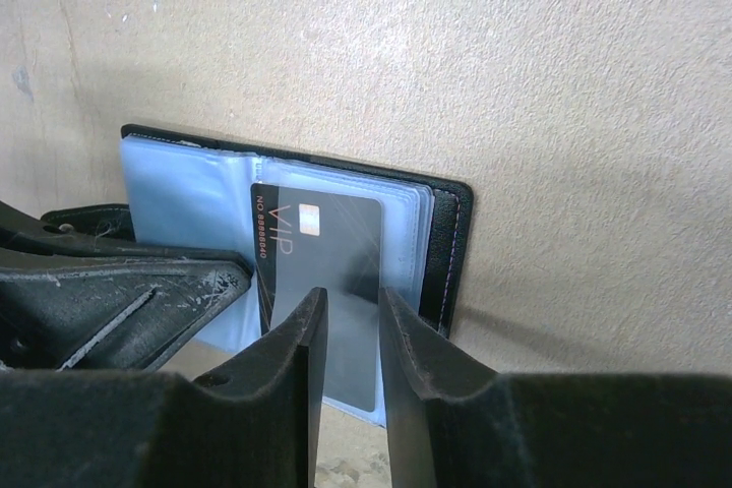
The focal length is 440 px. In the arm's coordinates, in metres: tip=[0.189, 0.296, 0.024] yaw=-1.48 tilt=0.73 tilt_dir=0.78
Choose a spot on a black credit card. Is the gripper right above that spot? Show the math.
Black credit card: at (318, 229)
Spot straight below the gripper: (363, 288)
Offset right in the image: about -0.017 m
Offset up in the image: about 0.019 m
Image right, in the arm's axes = (cos(yaw), sin(yaw)) = (cos(-1.48), sin(-1.48)) = (0.091, -0.996)
Image up, in the arm's axes = (-sin(yaw), cos(yaw)) = (0.996, 0.091)
Move = offset right * image right + offset up * image up = -0.017 * (0.091, -0.996) + 0.019 * (0.996, 0.091) = (0.017, 0.019) m
Target = tip + move = (0.189, 0.296) + (0.017, 0.019) = (0.206, 0.315) m
Distance to move = sqrt(0.017^2 + 0.019^2) = 0.025 m
Lined up (within 0.02 m)? 0.025 >= 0.02, so no
